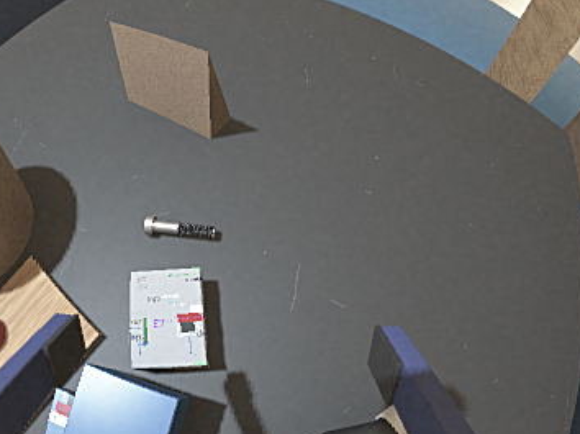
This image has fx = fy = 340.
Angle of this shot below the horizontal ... 60 degrees
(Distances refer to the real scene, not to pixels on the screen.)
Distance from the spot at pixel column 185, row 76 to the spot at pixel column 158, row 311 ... 18 centimetres
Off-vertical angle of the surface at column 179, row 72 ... 0 degrees
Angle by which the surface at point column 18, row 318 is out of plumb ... 90 degrees
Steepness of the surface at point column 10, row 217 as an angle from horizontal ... 85 degrees
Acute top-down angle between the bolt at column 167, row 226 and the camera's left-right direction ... 2 degrees
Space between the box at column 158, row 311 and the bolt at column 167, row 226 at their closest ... 3 centimetres
